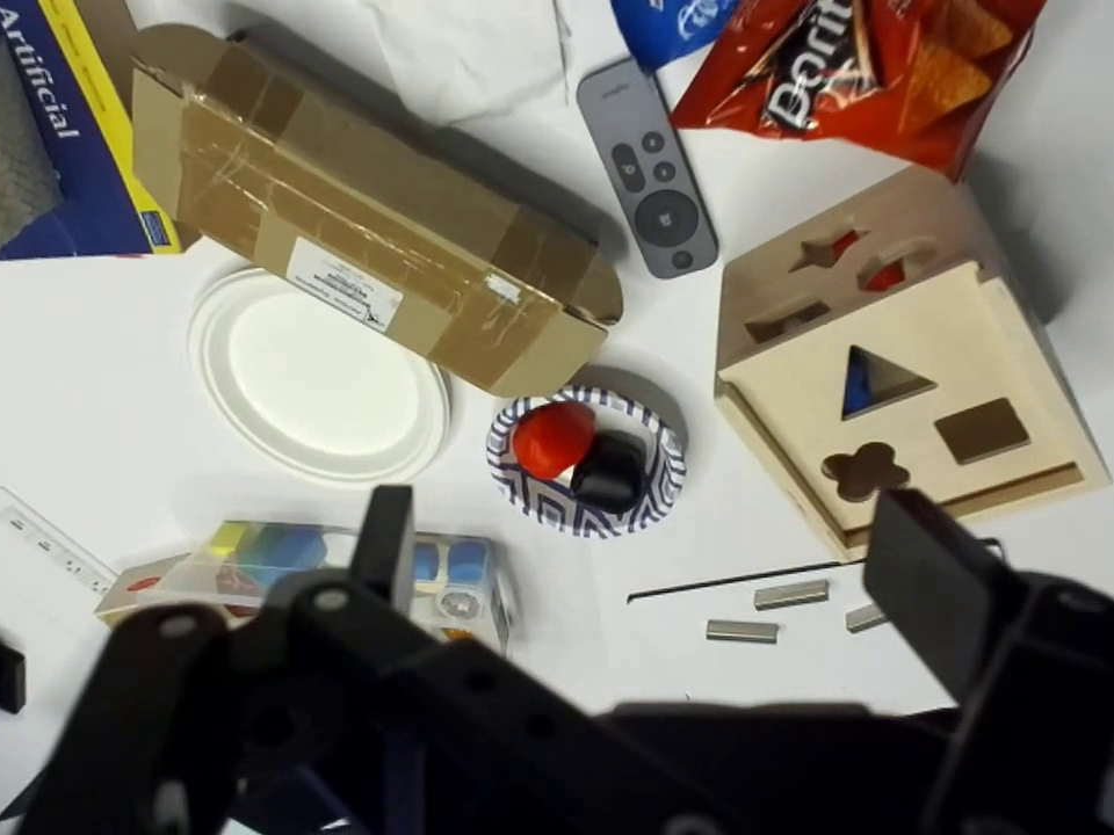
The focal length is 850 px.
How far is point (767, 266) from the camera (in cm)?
50.7
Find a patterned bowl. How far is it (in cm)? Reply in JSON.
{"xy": [530, 493], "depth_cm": 68.4}
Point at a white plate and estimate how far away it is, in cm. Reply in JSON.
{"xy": [322, 371], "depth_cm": 69.2}
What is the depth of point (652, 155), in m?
0.505
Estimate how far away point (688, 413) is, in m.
0.631
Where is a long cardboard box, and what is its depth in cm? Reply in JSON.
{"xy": [380, 209], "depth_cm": 49.0}
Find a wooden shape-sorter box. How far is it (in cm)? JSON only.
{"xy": [902, 383], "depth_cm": 43.8}
